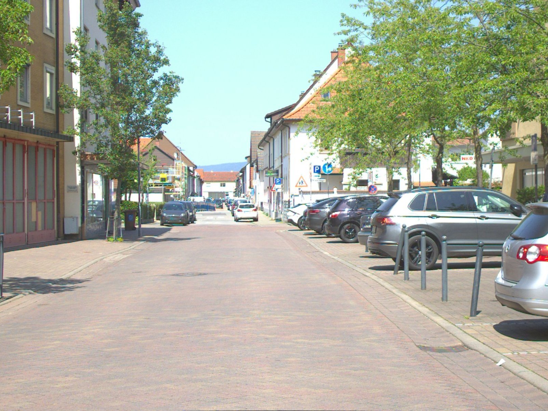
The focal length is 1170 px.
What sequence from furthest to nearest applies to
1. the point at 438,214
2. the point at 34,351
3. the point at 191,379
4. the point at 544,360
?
the point at 438,214 > the point at 34,351 > the point at 544,360 > the point at 191,379

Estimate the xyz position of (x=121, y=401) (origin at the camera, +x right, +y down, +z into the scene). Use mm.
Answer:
(-1136, 1454, 8747)

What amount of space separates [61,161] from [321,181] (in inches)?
929

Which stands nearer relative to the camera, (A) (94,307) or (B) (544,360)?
(B) (544,360)

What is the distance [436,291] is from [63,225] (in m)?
26.1

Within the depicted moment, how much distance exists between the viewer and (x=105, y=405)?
343 inches

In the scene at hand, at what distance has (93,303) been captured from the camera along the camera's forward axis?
18069mm

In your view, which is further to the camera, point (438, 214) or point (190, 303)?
point (438, 214)

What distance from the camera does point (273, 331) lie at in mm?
13679

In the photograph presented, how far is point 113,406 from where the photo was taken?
855cm

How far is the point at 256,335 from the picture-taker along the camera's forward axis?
13.2 m

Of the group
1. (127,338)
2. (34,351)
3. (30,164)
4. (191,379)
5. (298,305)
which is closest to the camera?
(191,379)

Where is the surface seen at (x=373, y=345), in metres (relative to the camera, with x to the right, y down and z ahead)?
(1.09, 1.51, 12.76)

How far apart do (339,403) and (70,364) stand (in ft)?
10.7

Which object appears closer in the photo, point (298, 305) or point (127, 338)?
point (127, 338)

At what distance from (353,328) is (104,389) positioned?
17.1 feet

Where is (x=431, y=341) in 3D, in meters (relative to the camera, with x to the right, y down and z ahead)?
(1.76, 1.51, 13.11)

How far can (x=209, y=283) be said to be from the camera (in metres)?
21.7

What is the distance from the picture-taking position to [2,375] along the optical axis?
34.3 ft

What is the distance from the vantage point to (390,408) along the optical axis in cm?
864

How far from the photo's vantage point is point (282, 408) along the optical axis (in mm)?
8532

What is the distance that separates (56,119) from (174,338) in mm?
29724

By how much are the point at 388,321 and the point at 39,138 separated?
26.4m
